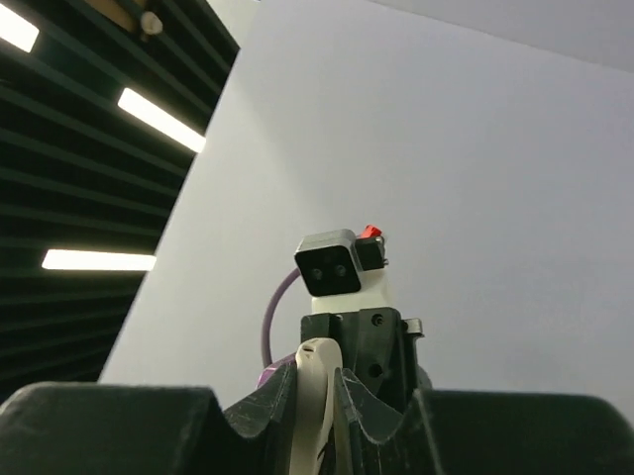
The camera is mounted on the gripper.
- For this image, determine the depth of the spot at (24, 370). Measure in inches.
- 104.6 inches
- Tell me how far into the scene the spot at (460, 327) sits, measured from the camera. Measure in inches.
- 22.0 inches
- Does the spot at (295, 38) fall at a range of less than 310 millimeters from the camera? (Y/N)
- N
